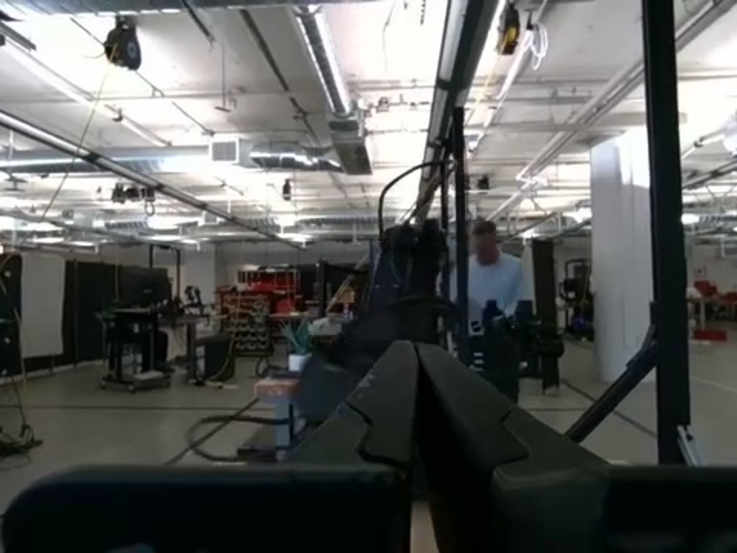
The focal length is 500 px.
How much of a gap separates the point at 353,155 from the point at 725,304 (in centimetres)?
424.9

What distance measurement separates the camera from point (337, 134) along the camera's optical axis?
4.586 m

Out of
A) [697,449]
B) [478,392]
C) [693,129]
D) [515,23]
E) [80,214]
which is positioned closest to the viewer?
[478,392]

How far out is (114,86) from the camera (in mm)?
4083

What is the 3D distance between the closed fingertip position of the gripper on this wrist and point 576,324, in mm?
5932

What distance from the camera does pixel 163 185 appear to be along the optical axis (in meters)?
5.507

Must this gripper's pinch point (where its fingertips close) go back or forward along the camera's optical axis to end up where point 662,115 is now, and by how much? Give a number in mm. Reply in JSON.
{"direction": "forward", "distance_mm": 645}

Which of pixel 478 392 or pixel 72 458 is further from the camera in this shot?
pixel 72 458

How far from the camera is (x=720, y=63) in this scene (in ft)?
12.022

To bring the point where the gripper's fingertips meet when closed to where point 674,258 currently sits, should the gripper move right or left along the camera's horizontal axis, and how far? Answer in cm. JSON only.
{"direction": "right", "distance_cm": 45.1}

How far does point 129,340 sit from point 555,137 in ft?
16.015

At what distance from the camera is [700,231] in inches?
209.89

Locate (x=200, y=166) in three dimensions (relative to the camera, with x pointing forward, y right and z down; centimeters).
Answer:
(523.6, -176.0, -114.8)

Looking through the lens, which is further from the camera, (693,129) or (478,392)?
(693,129)

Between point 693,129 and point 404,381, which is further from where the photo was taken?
point 693,129

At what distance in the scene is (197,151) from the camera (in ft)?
16.927

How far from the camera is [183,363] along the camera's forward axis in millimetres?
5583

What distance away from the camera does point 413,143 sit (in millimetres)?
5104

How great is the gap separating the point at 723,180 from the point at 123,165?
6301mm

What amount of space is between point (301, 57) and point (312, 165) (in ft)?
5.310

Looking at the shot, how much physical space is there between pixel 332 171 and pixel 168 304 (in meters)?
2.318

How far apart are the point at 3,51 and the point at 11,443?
273.8 centimetres

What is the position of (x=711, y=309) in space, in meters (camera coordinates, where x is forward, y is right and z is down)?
(5.316, 3.743, 0.361)

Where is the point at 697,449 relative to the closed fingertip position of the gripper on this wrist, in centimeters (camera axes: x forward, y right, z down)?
(60.3, 47.1, 23.3)

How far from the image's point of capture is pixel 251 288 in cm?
558.8

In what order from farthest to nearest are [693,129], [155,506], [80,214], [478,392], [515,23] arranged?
1. [80,214]
2. [693,129]
3. [515,23]
4. [478,392]
5. [155,506]

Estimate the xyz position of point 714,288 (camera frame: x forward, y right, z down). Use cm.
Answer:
(521.9, 370.7, 12.4)
